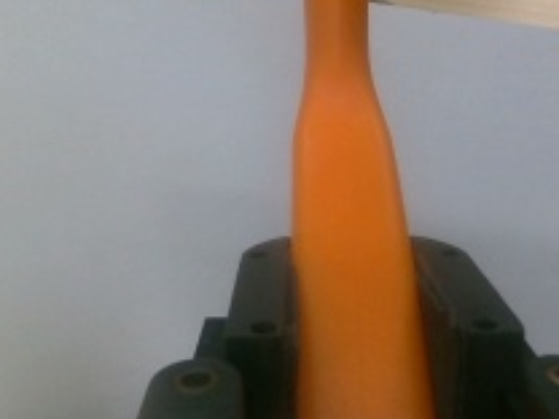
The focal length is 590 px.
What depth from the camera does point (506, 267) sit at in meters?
0.199

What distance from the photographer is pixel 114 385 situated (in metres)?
0.177

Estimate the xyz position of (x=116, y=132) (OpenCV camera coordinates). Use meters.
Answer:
(-0.071, -0.033, 0.261)

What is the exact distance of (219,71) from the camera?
0.289 metres

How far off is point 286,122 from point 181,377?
198mm

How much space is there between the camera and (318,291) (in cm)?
9.4

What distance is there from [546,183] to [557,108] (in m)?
0.048

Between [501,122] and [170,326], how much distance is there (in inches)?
6.41

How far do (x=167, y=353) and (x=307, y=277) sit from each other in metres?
0.102

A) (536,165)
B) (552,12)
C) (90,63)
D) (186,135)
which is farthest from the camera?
(552,12)

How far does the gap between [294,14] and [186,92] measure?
8.2 cm

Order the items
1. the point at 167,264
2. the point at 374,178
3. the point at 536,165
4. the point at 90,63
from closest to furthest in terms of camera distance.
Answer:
the point at 374,178
the point at 167,264
the point at 536,165
the point at 90,63

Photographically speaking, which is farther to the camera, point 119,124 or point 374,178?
point 119,124

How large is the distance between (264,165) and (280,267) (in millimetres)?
143

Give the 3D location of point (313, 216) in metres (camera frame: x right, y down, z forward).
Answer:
(0.006, 0.001, 0.111)

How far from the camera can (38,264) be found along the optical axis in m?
0.212

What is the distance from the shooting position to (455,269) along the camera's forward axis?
0.093 meters

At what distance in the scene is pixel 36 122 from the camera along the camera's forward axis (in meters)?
0.270

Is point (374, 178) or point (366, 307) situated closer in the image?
point (366, 307)

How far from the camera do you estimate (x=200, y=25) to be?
12.48 inches

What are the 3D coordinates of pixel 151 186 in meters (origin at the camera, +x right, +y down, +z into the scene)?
(-0.051, -0.009, 0.237)

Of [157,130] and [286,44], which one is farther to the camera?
[286,44]

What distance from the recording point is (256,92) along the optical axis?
27.5 cm
